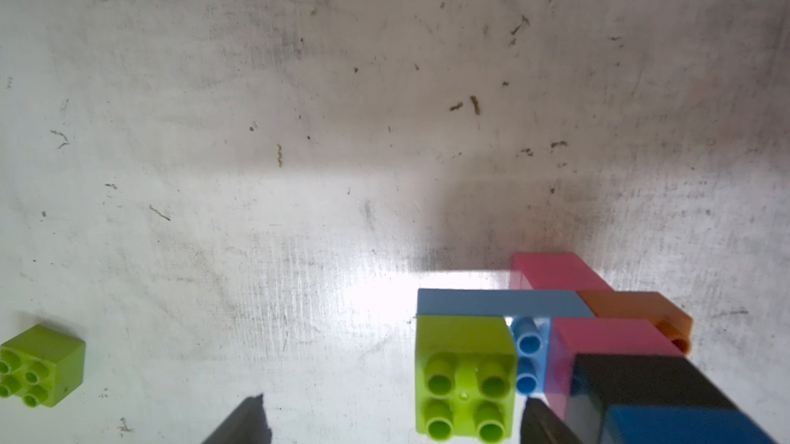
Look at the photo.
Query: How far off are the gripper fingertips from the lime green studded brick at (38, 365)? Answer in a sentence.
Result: Distance from the claw tips to the lime green studded brick at (38, 365) is estimated at 22.3 centimetres.
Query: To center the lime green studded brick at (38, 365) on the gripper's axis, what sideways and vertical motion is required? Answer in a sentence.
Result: The in-plane displacement from the gripper axis to the lime green studded brick at (38, 365) amounts to 20.0 centimetres to the left and 6.4 centimetres down.
